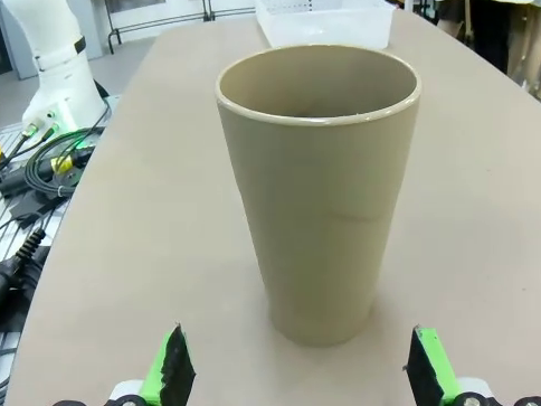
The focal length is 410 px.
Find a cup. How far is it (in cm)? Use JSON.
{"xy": [319, 191], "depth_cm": 15.1}
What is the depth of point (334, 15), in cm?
58.0
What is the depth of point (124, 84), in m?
2.783
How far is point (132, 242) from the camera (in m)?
0.319
